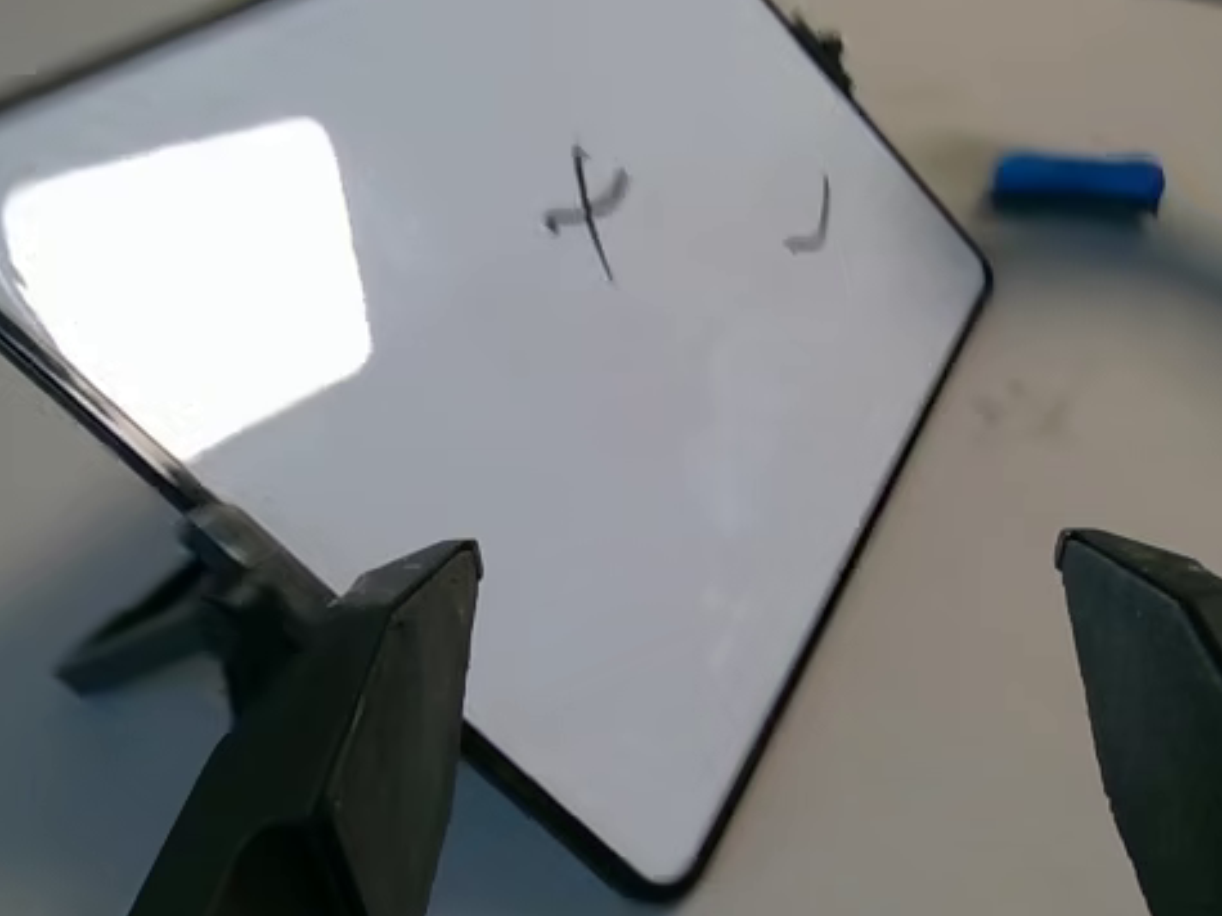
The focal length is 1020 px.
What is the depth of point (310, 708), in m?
0.058
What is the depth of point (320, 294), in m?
0.095
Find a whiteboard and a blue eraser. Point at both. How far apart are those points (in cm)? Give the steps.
Whiteboard: at (297, 230), depth ≈ 9.5 cm
Blue eraser: at (1058, 181), depth ≈ 20.0 cm
Difference across the image ≈ 11.6 cm
Depth difference = 20.0 - 9.5 = 10.5 cm
Distance = √(difference across the image² + depth difference²) = √(11.6² + 10.5²) = 15.6 cm
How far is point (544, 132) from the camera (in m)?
0.121
